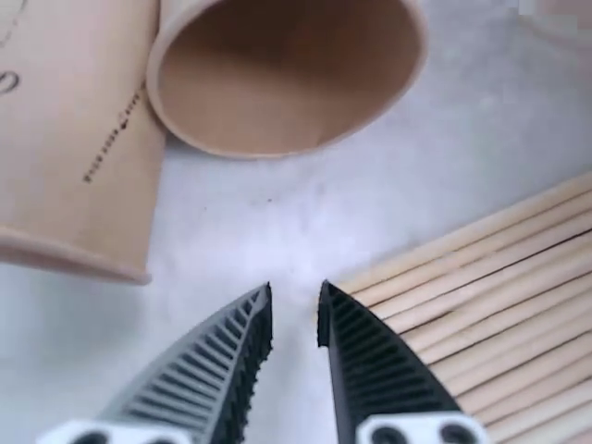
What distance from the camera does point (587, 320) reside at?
0.416 ft

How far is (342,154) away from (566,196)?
7.0 centimetres

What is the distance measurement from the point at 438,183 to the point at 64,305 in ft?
0.425

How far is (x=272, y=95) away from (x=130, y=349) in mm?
95

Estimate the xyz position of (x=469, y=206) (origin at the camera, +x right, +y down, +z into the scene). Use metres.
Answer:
(0.057, -0.003, 0.132)

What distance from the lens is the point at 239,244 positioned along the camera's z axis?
0.139 metres

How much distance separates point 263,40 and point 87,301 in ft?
0.340

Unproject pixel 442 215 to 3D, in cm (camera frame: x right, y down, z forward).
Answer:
(4.9, -0.1, 13.3)

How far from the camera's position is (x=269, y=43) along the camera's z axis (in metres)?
0.139

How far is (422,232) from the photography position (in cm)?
13.3

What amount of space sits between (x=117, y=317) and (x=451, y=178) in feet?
0.388

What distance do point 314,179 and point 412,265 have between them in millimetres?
41

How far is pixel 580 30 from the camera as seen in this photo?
13.8cm

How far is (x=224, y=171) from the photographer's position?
14.2 centimetres

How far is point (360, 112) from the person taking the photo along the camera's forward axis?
0.129 meters

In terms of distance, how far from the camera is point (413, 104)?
140mm

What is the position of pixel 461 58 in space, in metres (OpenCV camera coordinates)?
(0.058, -0.052, 0.140)

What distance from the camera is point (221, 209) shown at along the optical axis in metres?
0.141
